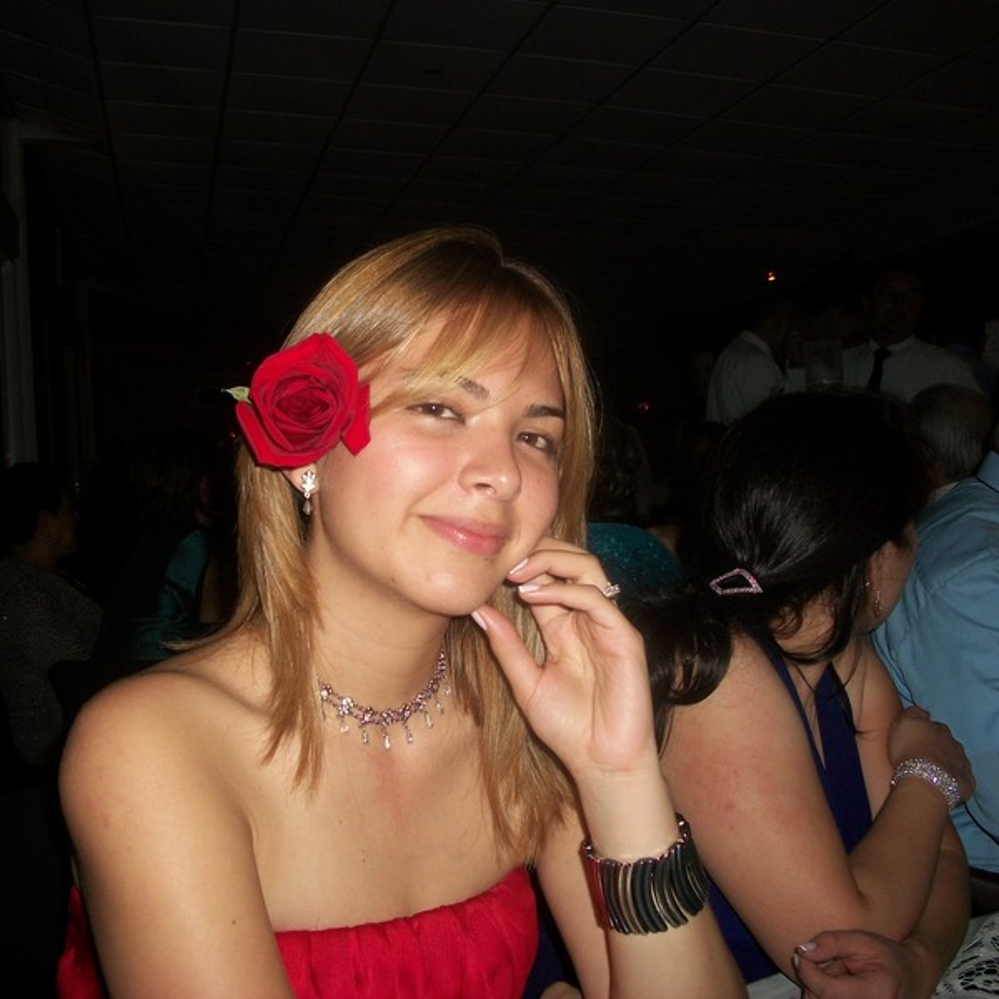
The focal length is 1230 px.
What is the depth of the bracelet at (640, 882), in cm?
70.5
